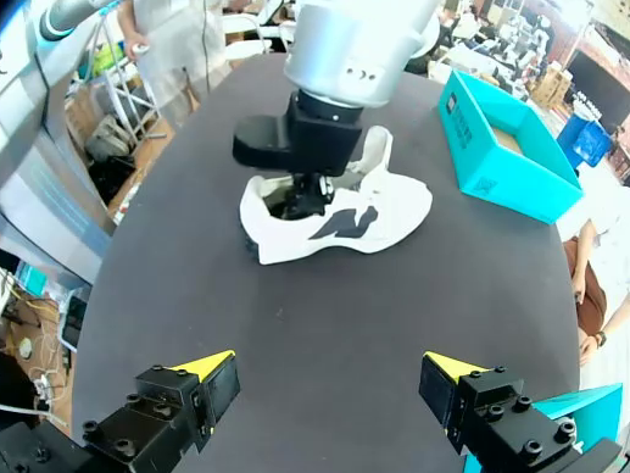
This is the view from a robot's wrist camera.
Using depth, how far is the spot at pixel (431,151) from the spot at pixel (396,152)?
The spot at pixel (431,151) and the spot at pixel (396,152) are 94 millimetres apart.
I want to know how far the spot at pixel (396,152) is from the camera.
The depth at the spot at pixel (396,152) is 497 millimetres.
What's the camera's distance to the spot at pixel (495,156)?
The spot at pixel (495,156) lies at roughly 354 millimetres from the camera.
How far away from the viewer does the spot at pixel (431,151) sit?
The z-distance from the camera to the spot at pixel (431,151) is 513 millimetres.
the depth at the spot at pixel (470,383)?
The z-distance from the camera to the spot at pixel (470,383) is 62 millimetres.
